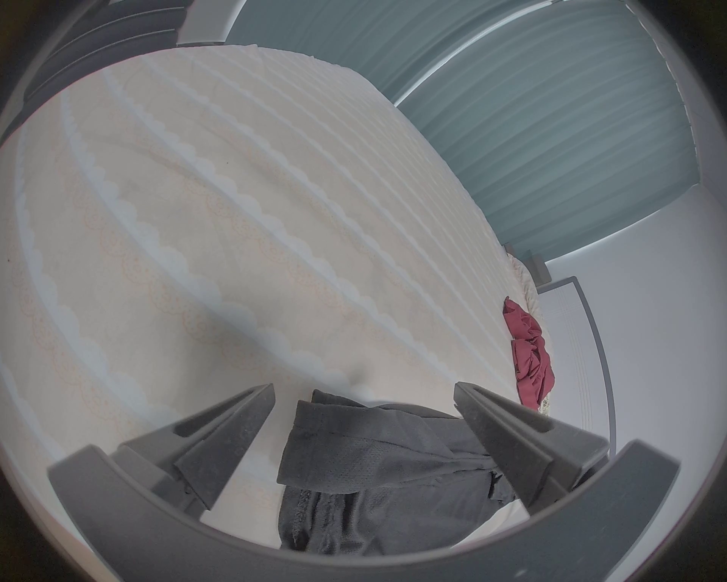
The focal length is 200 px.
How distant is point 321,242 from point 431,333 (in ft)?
0.58

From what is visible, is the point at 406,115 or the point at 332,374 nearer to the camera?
the point at 332,374

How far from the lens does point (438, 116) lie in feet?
3.10

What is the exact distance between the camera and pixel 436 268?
0.33 metres

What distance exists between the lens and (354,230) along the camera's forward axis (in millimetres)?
218

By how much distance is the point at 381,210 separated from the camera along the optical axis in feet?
0.89

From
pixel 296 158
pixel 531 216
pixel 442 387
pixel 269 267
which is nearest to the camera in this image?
pixel 269 267

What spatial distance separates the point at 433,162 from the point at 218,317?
0.86m

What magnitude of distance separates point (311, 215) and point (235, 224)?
7.4cm

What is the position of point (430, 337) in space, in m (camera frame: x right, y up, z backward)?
(0.088, -0.060, -0.245)

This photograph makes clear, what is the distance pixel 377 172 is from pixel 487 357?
1.394 ft

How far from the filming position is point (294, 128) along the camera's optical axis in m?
0.21

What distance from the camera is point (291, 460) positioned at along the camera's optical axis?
0.321ft

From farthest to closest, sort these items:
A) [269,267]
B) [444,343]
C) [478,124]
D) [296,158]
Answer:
[478,124], [444,343], [296,158], [269,267]

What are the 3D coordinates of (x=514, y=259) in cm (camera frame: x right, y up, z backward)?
(111.0, 22.9, -121.2)

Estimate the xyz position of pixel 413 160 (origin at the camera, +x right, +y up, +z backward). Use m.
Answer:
(0.147, 0.384, -0.502)

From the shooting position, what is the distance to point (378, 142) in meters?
0.38

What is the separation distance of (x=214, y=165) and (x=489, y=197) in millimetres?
1637

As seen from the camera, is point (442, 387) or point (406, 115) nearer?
point (442, 387)

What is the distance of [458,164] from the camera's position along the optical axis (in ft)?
3.71

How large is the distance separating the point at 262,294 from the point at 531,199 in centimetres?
179.5

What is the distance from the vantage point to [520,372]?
0.48 metres

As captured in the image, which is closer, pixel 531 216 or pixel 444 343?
pixel 444 343
